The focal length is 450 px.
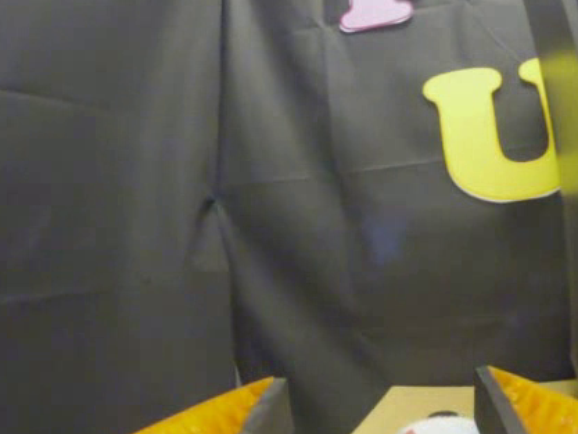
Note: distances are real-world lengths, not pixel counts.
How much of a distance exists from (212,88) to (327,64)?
0.326m

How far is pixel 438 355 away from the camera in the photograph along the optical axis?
35.50 inches

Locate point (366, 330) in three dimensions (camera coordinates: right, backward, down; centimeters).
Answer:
(16.5, -96.6, 29.6)

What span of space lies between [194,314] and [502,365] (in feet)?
2.255

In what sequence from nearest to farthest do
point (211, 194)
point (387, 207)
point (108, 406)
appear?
point (108, 406)
point (387, 207)
point (211, 194)

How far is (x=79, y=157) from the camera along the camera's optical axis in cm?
81.3

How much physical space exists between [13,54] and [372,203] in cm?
82.8

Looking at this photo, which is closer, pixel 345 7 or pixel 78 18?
pixel 78 18

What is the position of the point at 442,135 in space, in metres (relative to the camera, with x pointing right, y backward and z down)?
(0.319, -0.867, -0.191)

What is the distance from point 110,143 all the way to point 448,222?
730 millimetres

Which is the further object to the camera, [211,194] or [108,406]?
[211,194]

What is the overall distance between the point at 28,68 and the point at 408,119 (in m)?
0.810

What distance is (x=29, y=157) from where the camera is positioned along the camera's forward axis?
28.53 inches

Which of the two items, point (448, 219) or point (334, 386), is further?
point (334, 386)

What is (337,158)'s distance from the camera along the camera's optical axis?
0.978 metres

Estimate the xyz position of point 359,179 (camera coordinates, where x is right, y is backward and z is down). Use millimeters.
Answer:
(154, -955, -92)

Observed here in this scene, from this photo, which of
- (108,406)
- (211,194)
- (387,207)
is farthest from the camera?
(211,194)

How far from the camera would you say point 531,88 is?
779 mm

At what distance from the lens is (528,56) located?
78.1 centimetres

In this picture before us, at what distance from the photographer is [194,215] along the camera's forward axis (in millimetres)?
1036

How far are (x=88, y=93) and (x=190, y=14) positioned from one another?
43.9cm

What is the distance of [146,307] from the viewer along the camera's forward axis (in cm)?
88.7

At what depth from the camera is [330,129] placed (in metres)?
0.988
